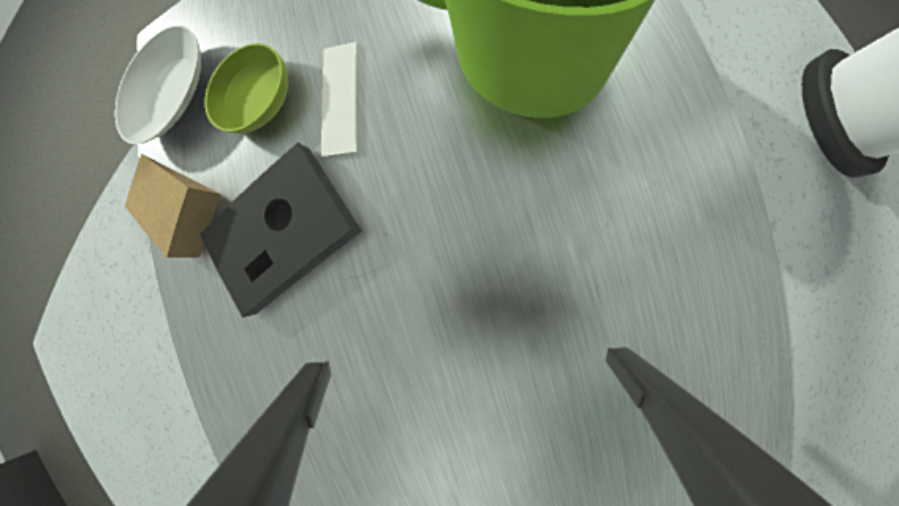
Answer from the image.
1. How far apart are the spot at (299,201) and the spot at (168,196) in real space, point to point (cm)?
9.4 centimeters
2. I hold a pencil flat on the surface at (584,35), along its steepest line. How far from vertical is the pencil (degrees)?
0°
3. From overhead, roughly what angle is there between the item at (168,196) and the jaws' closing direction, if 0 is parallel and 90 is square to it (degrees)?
26°
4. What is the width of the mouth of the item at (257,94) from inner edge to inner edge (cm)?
5.5 centimeters
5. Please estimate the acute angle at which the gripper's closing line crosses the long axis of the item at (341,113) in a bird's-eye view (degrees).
89°
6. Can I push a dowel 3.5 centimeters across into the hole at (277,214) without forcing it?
no
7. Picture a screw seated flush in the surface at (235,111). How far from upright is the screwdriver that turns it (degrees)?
0°
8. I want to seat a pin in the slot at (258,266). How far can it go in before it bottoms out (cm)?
1.2 centimeters
